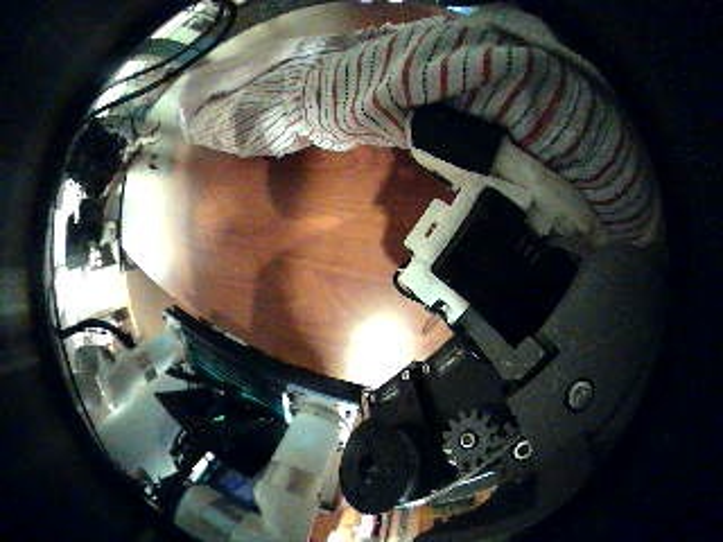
<question>Looking at this photo, what's the depth of the spot at pixel (324, 233)?
Options: 10.9 inches | 5.6 inches</question>
<answer>5.6 inches</answer>
<question>Where along the depth axis is the spot at pixel (279, 337), counting from the camera?
Options: 13.0 inches | 48.4 inches | 25.1 inches | 6.7 inches</question>
<answer>6.7 inches</answer>
<question>Compared to the spot at pixel (281, 247), how much farther from the lens is the spot at pixel (258, 398)?
Options: 3.0 inches | 5.3 inches</question>
<answer>5.3 inches</answer>
<question>What is the distance between the camera and the spot at pixel (242, 355)?
Options: 16.7 inches | 11.3 inches</question>
<answer>11.3 inches</answer>
<question>From this vantage point, how far off is the spot at pixel (355, 394)?
Options: 10.2 inches | 1.6 inches | 5.5 inches | 3.0 inches</question>
<answer>10.2 inches</answer>
<question>Depth reading at the spot at pixel (215, 238)?
Options: 2.0 inches | 6.5 inches | 3.6 inches | 11.7 inches</question>
<answer>6.5 inches</answer>
<question>How long would a straight line from the spot at pixel (242, 355) to the spot at pixel (355, 394) be?
Options: 9.5 inches | 13.6 inches | 6.6 inches | 4.6 inches</question>
<answer>9.5 inches</answer>
